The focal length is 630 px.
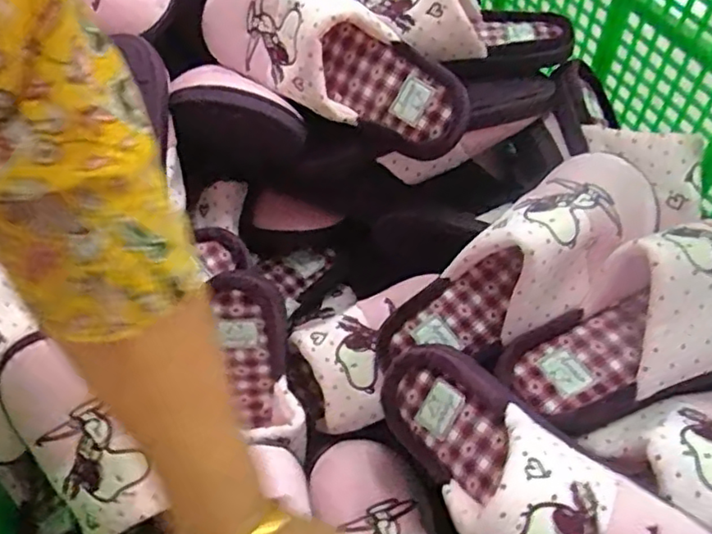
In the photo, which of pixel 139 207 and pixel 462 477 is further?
pixel 462 477

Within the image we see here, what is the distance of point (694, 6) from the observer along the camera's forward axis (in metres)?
0.476

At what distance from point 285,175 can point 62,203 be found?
0.346m

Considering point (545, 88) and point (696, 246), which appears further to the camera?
point (545, 88)

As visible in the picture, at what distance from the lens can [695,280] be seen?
0.404 meters

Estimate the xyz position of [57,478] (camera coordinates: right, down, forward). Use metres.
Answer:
(-0.199, 0.142, 0.421)

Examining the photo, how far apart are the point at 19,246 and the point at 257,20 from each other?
0.316 m

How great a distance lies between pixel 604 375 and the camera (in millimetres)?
428

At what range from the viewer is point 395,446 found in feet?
1.713

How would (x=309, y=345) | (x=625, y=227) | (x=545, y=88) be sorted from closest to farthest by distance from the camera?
(x=625, y=227) → (x=309, y=345) → (x=545, y=88)

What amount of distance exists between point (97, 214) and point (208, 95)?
25.4 centimetres

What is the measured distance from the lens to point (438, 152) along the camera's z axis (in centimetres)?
52.5

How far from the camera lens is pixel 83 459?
417 mm

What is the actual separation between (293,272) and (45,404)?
26.8 centimetres

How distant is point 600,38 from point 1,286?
0.543 metres

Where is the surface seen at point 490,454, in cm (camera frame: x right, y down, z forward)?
(8.6, 11.9, 39.9)

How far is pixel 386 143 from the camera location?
0.534 metres

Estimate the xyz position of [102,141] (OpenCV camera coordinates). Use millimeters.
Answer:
(-108, -54, 268)

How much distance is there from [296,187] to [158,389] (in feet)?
1.132

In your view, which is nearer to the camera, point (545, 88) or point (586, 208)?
point (586, 208)

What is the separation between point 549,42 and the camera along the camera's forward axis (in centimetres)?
56.1

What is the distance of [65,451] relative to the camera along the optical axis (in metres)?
0.417

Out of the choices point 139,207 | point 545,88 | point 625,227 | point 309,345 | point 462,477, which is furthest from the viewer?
point 545,88
